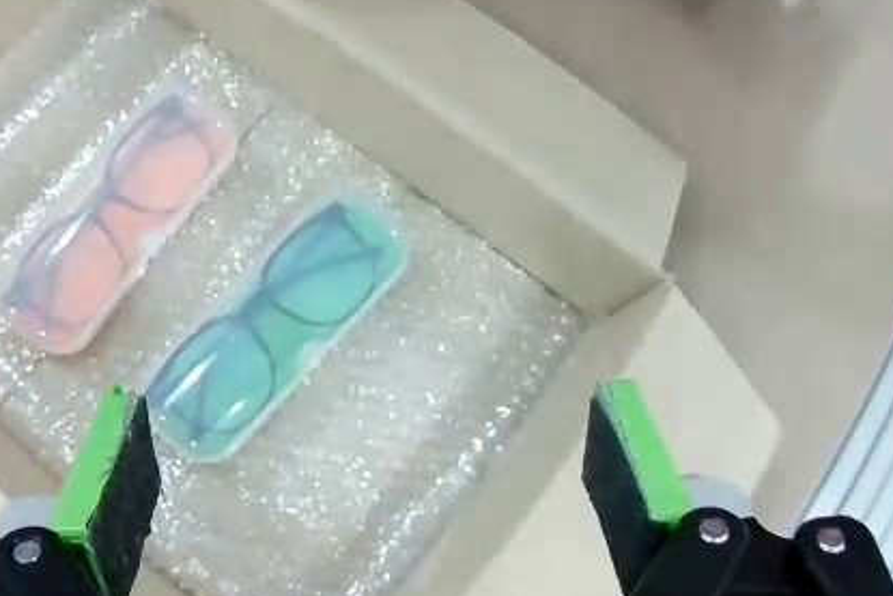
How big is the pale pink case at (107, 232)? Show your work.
Physical span: about 16.8 cm
Edge pixels: (25, 336), (206, 108)
Span in the image = sqrt((206 - 25)^2 + (336 - 108)^2) = 291 px
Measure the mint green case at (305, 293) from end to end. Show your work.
Physical span: about 15.7 cm
Edge pixels: (169, 440), (379, 215)
Span in the image = sqrt((379 - 169)^2 + (440 - 215)^2) = 308 px
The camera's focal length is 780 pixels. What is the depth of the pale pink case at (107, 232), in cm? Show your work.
Distance = focal length * physical span / span in the image = 780 * 16.8 / 291 = 45.0 cm
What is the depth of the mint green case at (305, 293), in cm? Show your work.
Distance = focal length * physical span / span in the image = 780 * 15.7 / 308 = 39.8 cm
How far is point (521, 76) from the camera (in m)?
0.378
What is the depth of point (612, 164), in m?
0.363
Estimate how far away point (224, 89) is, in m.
0.458
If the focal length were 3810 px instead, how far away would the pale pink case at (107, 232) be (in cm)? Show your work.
Distance = focal length * physical span / span in the image = 3810 * 16.8 / 291 = 220.0 cm
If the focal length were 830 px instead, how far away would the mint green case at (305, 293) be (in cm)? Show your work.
Distance = focal length * physical span / span in the image = 830 * 15.7 / 308 = 42.3 cm
